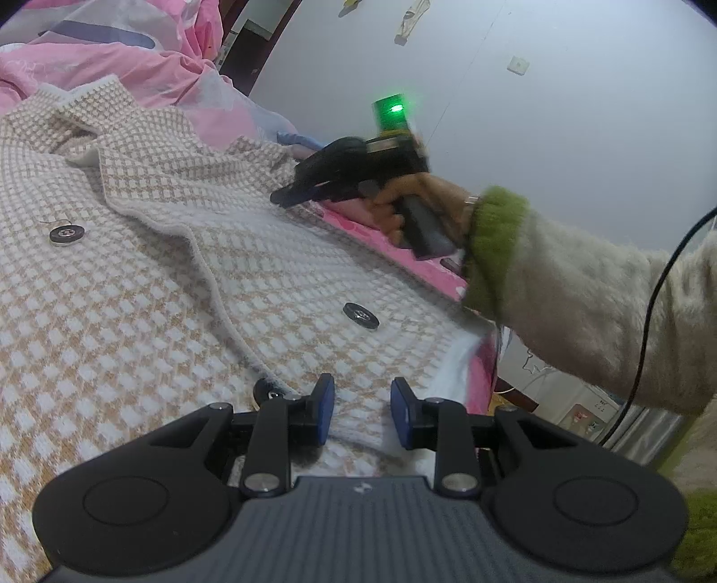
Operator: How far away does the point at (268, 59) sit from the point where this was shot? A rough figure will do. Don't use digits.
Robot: one thousand eight hundred five millimetres
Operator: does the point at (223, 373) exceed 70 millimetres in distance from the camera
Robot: yes
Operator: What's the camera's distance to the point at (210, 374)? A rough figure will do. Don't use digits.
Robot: one hundred thirty-two millimetres
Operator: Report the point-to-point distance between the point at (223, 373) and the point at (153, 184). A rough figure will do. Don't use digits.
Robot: two hundred thirty-two millimetres
